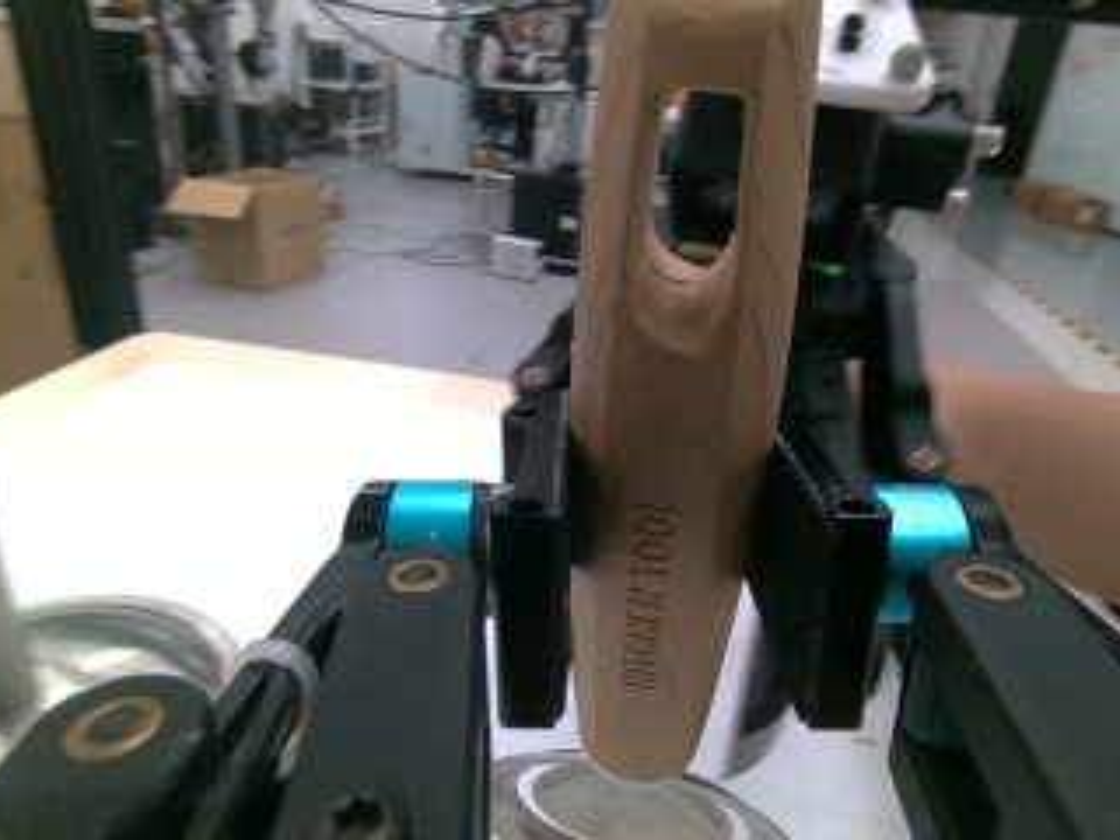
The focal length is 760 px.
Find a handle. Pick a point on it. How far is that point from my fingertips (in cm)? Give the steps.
Where the fingertips would meet: pixel (650, 470), depth ≈ 11.4 cm
Handle: pixel (684, 435), depth ≈ 8.8 cm
Forward = object depth − fingertip depth = 8.8 − 11.4 = -2.6 cm
Right of the fingertips ≈ 0.2 cm
Down from the fingertips ≈ -0.6 cm
Total distance = √(forward² + right² + down²) = √((-2.6)² + 0.2² + (-0.6)²) = 2.7 cm
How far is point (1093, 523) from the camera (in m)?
0.275
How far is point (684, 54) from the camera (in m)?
0.072
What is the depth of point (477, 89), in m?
4.346
